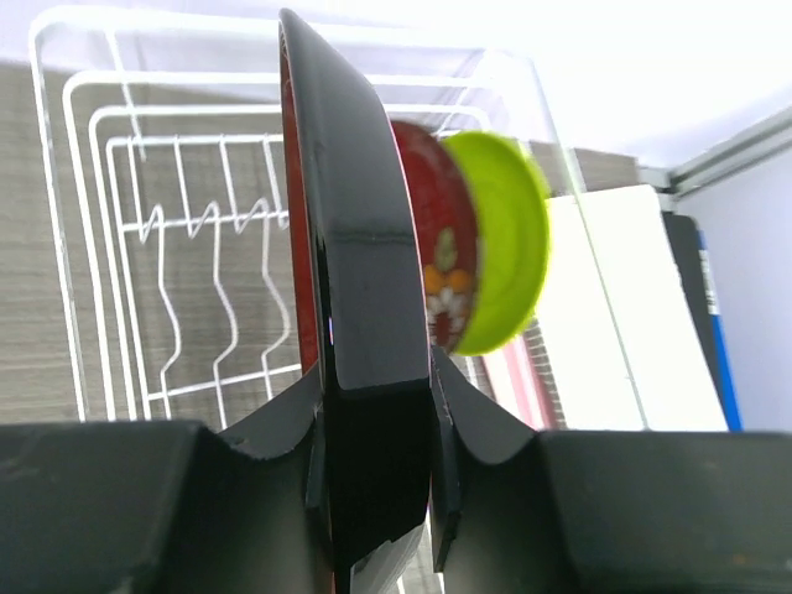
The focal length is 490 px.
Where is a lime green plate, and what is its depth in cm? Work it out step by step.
Pixel: (510, 191)
Endpoints: (494, 133), (506, 342)
Span in the image = √((506 - 494)² + (342 - 133)²) = 209 px
Actual span ≈ 12.9 cm
Depth = focal length × actual span / span in the image = 490 × 12.9 / 209 = 30.2 cm
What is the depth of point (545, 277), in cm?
28.2
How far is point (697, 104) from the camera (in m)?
0.446
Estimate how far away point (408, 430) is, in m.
0.096
